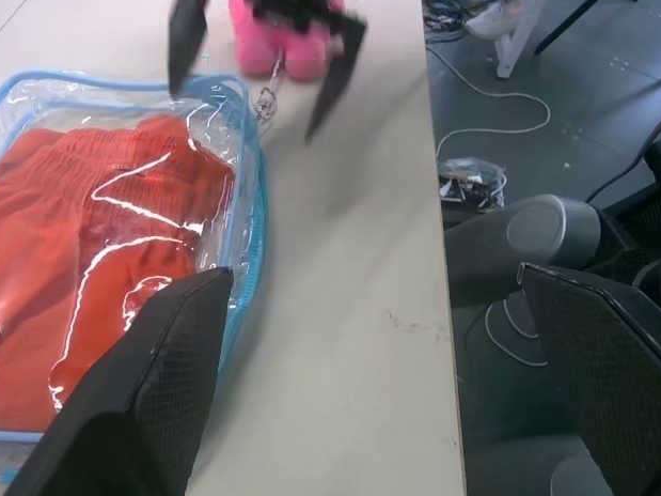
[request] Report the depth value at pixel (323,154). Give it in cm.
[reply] 31.2 centimeters
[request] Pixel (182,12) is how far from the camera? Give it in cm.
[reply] 23.8 centimeters
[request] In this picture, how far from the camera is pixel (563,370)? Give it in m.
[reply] 0.082 meters
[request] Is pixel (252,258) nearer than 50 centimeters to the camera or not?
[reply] Yep
